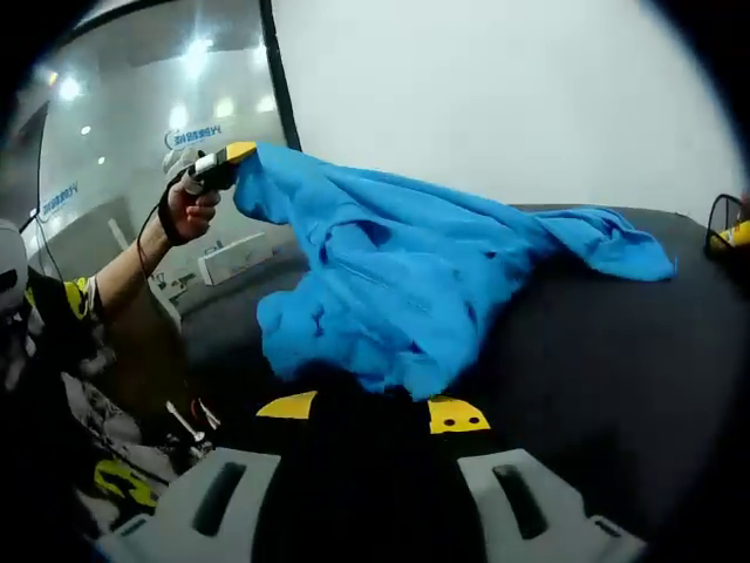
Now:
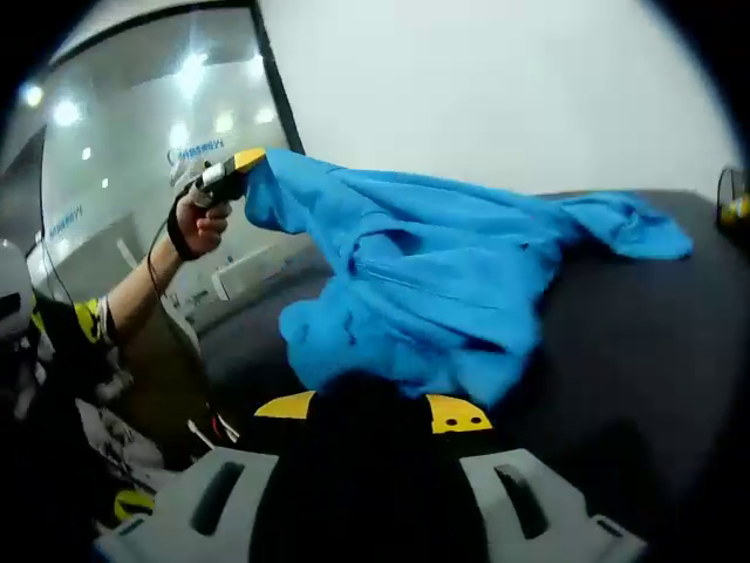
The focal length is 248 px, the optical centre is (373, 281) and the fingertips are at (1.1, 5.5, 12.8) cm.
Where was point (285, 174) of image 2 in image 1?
[273, 166]
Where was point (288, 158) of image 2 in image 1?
[278, 153]
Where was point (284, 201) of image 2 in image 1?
[269, 191]
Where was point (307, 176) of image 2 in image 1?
[293, 169]
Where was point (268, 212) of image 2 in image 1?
[255, 202]
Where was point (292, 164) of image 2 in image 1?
[280, 158]
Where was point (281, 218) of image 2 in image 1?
[267, 208]
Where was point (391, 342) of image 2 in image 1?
[355, 337]
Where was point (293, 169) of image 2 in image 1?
[281, 162]
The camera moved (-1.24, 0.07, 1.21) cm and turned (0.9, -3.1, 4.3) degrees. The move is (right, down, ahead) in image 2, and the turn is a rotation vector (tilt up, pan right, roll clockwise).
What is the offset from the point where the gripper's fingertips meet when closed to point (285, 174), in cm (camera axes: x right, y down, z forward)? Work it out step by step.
In image 1: (273, 166)
Lens distortion: too large to triangulate
Depth by eye ≈ 24.8 cm
Right of the camera ≈ -9.9 cm
Down from the camera ≈ -12.1 cm
From the fingertips = (right, down, depth) − fingertips = (-9.9, -12.1, 24.8) − (1.1, 5.5, 12.8) = (-11.0, -17.6, 12.0) cm
If I closed now, would that point be between the fingertips? no
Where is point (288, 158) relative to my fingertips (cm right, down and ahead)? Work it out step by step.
In image 1: (278, 153)
Lens distortion: too large to triangulate
Depth by eye ≈ 25.8 cm
Right of the camera ≈ -10.1 cm
Down from the camera ≈ -14.6 cm
From the fingertips = (right, down, depth) − fingertips = (-10.1, -14.6, 25.8) − (1.1, 5.5, 12.8) = (-11.2, -20.1, 13.0) cm
If I closed now, would that point be between the fingertips? no
